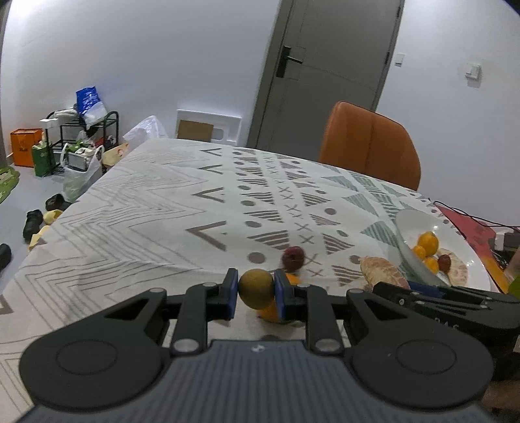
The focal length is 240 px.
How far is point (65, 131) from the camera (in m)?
1.427
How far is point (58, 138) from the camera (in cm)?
143.7
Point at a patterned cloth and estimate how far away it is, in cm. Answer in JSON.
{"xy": [183, 212], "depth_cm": 27.5}
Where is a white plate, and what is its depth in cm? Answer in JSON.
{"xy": [412, 224], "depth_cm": 34.6}
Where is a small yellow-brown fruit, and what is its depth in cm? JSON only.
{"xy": [255, 284], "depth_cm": 12.9}
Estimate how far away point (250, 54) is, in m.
1.338
